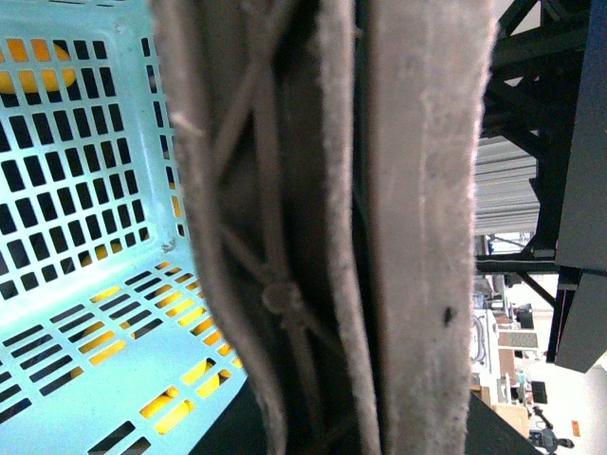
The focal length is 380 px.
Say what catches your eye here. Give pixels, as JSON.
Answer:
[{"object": "handle", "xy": [248, 190]}]

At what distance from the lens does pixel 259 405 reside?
6.3cm
